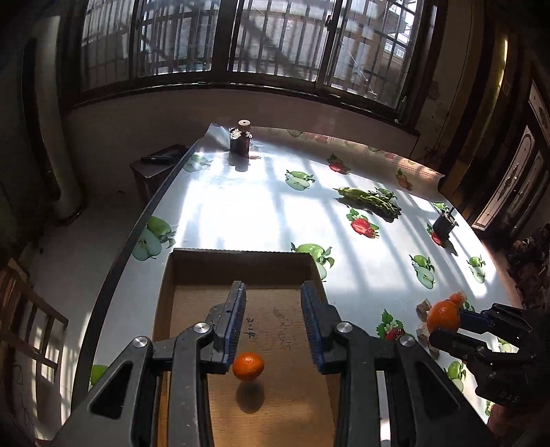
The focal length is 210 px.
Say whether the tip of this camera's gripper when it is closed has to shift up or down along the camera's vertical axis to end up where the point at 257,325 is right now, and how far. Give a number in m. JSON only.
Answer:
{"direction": "down", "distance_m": 0.083}

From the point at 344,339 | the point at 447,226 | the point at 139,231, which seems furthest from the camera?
the point at 447,226

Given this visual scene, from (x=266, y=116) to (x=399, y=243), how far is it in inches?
40.26

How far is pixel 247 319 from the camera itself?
0.827 feet

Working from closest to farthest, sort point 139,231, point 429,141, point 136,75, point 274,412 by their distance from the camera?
point 274,412 < point 139,231 < point 136,75 < point 429,141

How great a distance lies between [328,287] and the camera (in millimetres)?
308

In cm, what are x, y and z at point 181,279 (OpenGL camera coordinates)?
(-12.9, -6.6, -27.0)

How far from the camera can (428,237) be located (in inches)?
17.58

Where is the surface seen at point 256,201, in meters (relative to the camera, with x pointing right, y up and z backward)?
(-0.036, 0.061, -0.424)

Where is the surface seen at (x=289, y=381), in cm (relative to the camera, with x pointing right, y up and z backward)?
(1.8, -17.6, -20.2)

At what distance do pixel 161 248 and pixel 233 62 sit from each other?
49.13 inches

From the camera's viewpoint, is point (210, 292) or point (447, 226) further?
point (447, 226)

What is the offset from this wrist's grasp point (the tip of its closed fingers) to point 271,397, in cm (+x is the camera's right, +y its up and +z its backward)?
(-0.2, -15.2, -5.5)

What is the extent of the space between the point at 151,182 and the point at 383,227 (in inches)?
40.02

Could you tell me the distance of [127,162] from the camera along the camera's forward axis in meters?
1.222

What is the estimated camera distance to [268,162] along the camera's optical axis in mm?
550

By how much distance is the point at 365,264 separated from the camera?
351 mm

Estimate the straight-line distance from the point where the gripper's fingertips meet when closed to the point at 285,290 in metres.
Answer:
0.169

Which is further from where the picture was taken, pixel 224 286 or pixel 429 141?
pixel 429 141

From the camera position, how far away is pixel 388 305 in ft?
0.971

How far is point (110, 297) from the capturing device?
0.675 feet

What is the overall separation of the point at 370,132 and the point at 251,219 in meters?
1.164

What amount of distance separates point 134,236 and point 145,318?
14.0 centimetres

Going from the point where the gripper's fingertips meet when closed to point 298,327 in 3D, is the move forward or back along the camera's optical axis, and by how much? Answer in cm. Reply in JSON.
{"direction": "forward", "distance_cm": 12.4}

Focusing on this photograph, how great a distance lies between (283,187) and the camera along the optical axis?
47.4 cm

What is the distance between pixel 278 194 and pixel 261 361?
0.347m

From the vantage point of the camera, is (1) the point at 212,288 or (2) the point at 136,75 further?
(2) the point at 136,75
